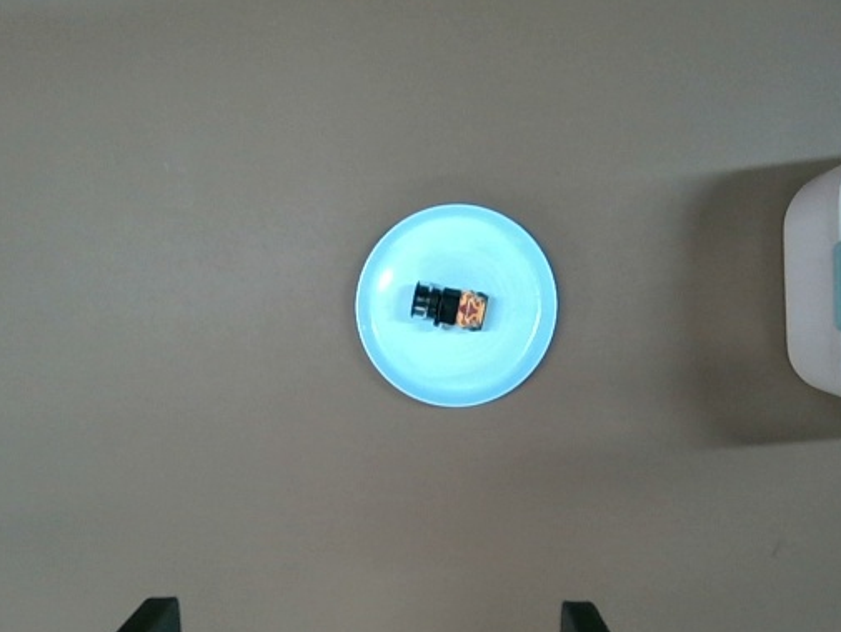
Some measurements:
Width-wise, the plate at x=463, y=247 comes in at 0.19 m.
